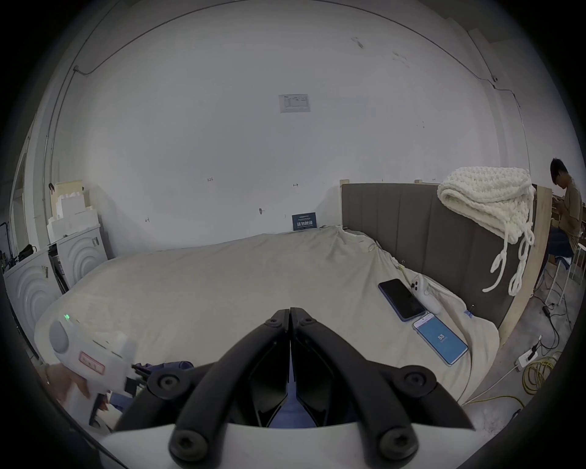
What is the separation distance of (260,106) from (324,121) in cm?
48.7

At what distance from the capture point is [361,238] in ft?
2.59

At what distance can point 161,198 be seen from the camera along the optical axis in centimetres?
108.5

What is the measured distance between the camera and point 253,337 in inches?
2.77

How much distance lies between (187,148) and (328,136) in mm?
1051

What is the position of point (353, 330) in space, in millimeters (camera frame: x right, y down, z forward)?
(141, 224, 351)

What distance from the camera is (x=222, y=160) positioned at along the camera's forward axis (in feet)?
3.59

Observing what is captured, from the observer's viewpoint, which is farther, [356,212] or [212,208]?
[212,208]

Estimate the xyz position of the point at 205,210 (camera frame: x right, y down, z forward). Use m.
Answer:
(-0.648, -0.178, 1.167)

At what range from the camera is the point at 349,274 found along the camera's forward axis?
1.869ft

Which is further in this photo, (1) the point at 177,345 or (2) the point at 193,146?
(2) the point at 193,146

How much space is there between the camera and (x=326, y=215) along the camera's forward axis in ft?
4.26

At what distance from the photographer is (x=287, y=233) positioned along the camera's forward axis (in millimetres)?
1178

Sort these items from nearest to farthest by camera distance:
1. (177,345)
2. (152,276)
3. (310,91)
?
(177,345), (152,276), (310,91)

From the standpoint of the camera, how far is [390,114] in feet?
3.71

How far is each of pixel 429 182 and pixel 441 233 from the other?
1.45m

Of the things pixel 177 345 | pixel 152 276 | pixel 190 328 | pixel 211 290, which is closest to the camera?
pixel 177 345

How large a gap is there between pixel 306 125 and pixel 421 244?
109.5cm

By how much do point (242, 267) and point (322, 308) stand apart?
0.43 metres

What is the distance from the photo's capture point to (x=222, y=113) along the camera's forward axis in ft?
3.26

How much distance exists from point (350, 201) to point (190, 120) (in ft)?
4.27

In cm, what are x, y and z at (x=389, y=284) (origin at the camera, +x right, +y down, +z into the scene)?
(30.0, 15.2, 47.4)

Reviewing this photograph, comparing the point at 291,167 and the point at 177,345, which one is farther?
the point at 291,167
